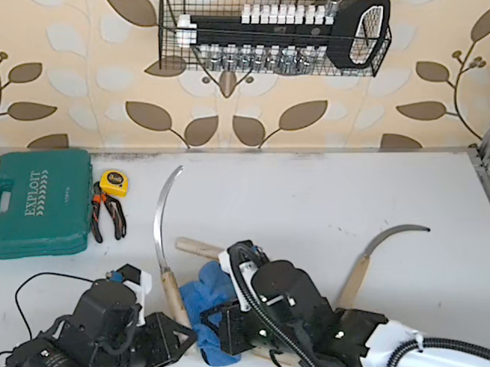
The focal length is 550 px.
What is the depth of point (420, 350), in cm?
55.6
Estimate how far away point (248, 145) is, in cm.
126.0
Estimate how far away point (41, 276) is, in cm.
75.5
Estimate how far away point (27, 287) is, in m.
0.742
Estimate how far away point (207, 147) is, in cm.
126.1
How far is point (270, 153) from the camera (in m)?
1.240
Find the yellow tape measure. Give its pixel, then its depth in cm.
(114, 182), 114.6 cm
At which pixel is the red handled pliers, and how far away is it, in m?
(99, 197), 1.135 m
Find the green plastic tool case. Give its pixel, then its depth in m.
(40, 202), 1.075 m
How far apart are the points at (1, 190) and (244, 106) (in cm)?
53.3
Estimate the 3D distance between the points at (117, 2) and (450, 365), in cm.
79.7
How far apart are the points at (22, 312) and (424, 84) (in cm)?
89.2
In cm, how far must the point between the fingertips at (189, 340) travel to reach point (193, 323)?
2.5
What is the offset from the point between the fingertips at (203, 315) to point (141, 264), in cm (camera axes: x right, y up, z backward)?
-9.0, 8.1, 5.1
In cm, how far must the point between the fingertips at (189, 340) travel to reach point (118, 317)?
20.3
